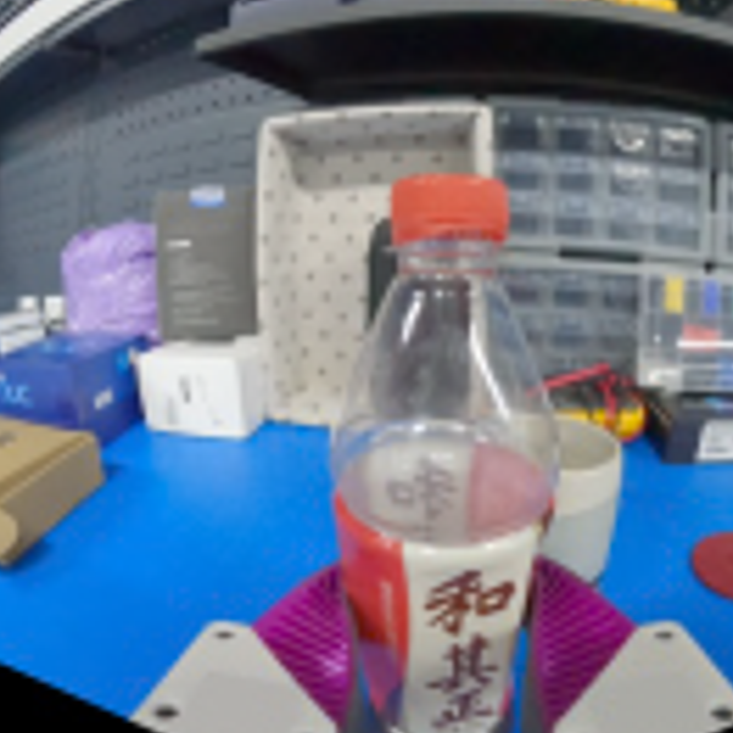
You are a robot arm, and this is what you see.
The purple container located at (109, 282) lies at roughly 0.62 meters from the camera.
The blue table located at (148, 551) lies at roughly 0.33 meters from the camera.
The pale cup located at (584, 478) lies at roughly 0.23 meters from the camera.
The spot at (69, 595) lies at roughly 0.26 meters from the camera.
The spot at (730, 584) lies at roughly 0.23 meters from the camera.
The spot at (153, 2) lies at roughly 0.61 meters from the camera.
